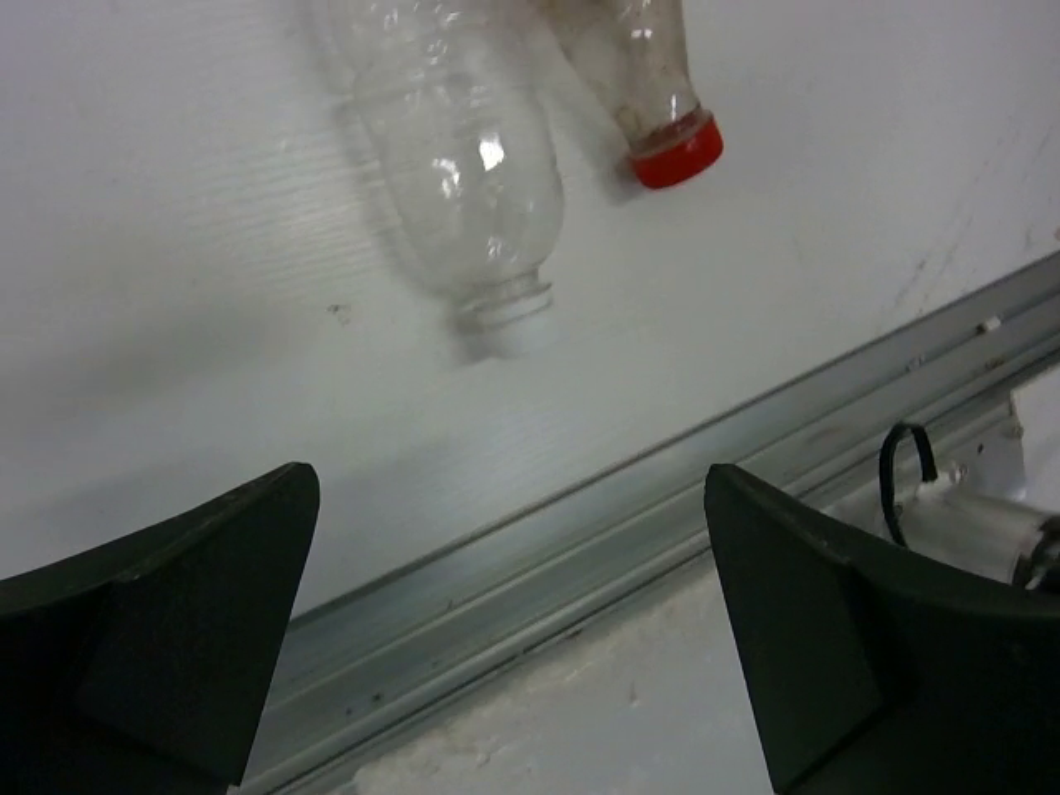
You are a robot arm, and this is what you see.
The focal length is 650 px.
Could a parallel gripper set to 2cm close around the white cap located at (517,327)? no
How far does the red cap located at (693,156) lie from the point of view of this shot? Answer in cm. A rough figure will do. 27cm
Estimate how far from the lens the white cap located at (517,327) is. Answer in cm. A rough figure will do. 24cm
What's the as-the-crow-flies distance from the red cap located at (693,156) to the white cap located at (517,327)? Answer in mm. 106mm
